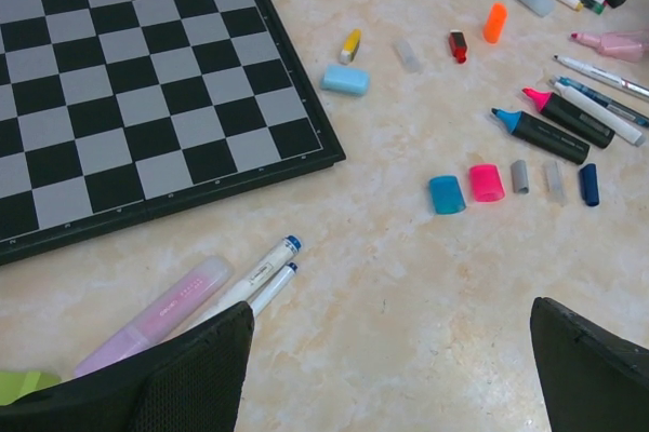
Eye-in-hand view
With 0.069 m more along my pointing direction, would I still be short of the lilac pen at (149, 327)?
Yes.
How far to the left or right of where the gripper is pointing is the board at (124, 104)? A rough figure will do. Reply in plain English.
About 0.22 m left.
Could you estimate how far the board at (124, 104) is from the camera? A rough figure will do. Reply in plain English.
Estimated at 0.38 m.
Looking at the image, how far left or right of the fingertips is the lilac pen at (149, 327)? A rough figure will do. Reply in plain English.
Around 0.17 m left.
